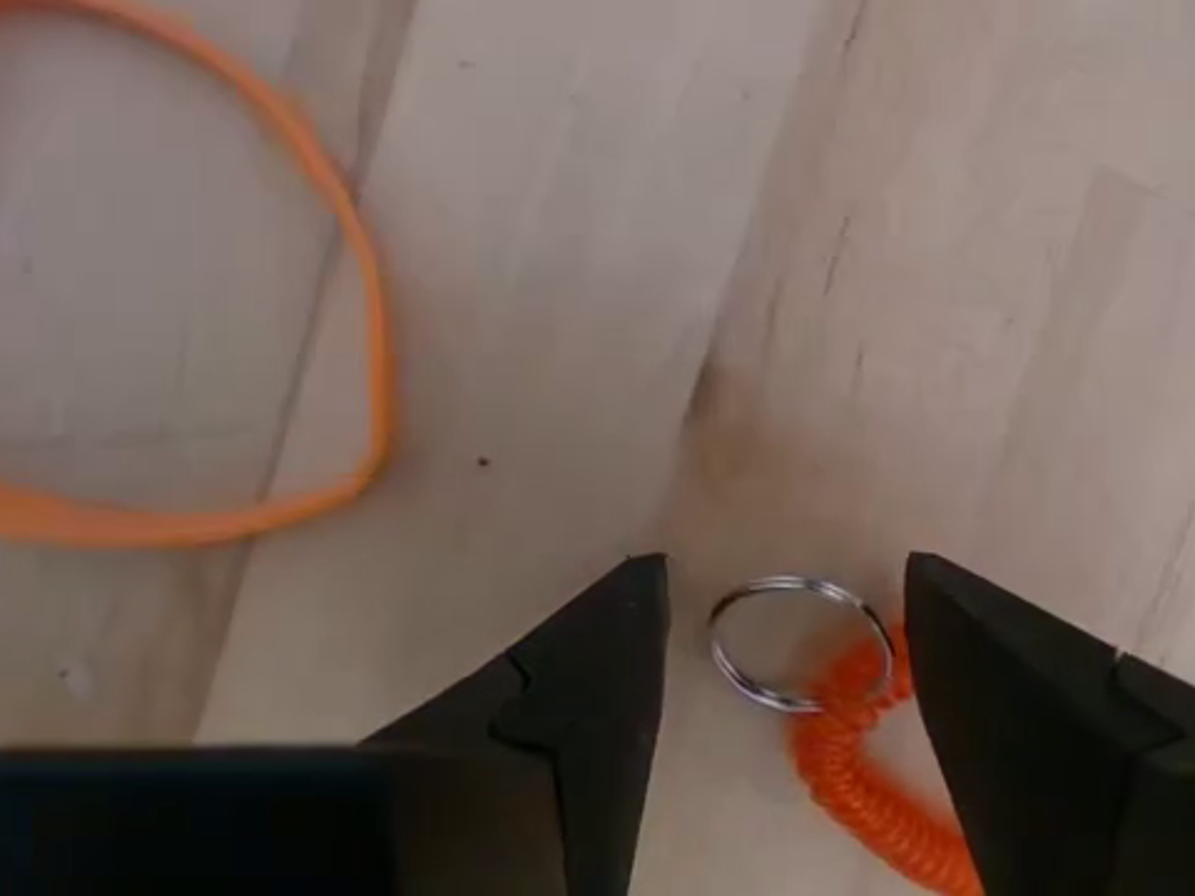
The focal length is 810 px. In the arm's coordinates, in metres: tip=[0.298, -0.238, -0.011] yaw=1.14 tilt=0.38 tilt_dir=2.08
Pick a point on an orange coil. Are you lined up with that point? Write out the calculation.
Orange coil: pixel (912, 835)
Where the gripper would land: (787, 594)
Gap right in the image: about 0.019 m
Gap up in the image: about -0.037 m
Image right, in the arm's axes = (cos(yaw), sin(yaw)) = (cos(1.14), sin(1.14)) = (0.418, 0.909)
Image up, in the arm's axes = (-sin(yaw), cos(yaw)) = (-0.909, 0.418)
Move = gap right * image right + gap up * image up = 0.019 * (0.418, 0.909) + (-0.037) * (-0.909, 0.418) = (0.042, 0.002) m
Goal = tip + move = (0.298, -0.238) + (0.042, 0.002) = (0.340, -0.236) m
Distance to move = sqrt(0.042^2 + 0.002^2) = 0.042 m
Lined up (within 0.02 m)? 0.042 >= 0.02, so no
